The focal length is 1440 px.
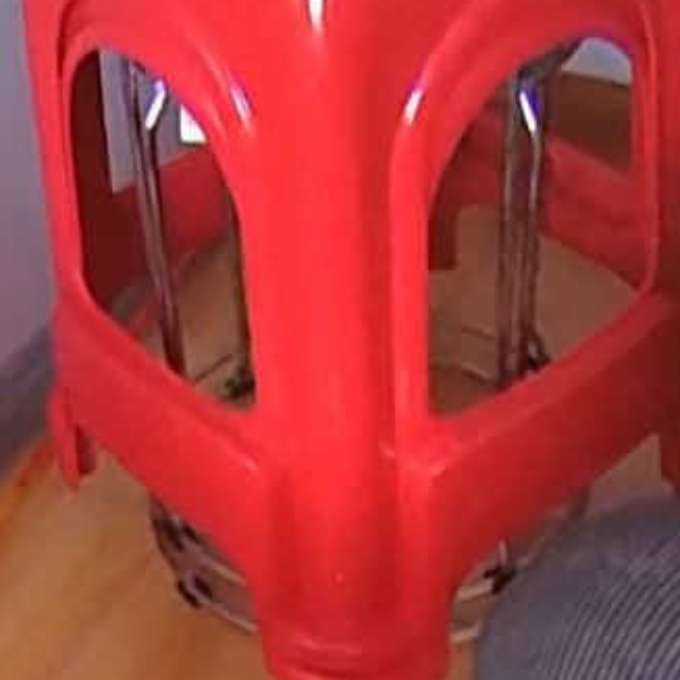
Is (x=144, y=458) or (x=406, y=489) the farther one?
(x=144, y=458)

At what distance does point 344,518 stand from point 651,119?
319 millimetres

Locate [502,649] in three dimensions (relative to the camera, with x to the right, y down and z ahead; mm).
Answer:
(53, 102, 472)

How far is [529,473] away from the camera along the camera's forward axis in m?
0.902

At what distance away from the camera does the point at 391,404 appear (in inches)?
33.62

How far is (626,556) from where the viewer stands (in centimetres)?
45.9

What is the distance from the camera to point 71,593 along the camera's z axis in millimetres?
1099

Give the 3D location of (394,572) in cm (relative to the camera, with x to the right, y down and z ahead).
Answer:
(3.3, 14.3, 87.8)

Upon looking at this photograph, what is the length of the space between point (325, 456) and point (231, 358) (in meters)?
0.410

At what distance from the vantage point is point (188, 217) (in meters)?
1.152

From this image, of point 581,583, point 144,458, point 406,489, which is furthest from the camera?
point 144,458

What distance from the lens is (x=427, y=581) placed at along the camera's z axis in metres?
0.896

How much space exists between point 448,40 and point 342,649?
386mm

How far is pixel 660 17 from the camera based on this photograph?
87.2 centimetres

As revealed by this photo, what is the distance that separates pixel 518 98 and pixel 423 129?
89 mm

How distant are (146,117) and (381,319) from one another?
199 mm

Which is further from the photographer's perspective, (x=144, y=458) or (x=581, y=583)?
(x=144, y=458)

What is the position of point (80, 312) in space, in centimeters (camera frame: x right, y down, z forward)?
(-17.5, -1.8, 96.4)

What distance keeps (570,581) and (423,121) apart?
361 mm

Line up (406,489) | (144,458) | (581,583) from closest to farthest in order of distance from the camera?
(581,583), (406,489), (144,458)

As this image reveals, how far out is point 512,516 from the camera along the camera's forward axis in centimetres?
91.3

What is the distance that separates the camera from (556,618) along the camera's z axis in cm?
45.3
